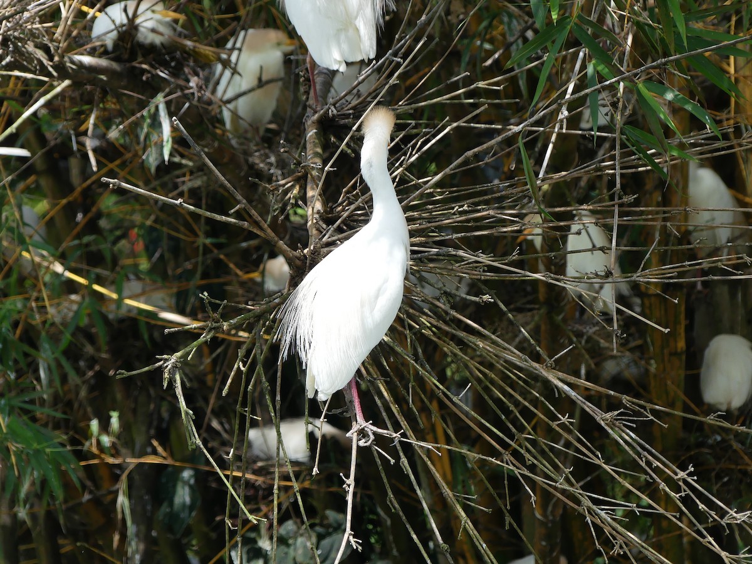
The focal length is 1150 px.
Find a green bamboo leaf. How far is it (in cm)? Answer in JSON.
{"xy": [549, 61], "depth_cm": 161.9}
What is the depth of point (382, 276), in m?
1.551
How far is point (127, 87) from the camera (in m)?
2.254
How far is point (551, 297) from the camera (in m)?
2.361
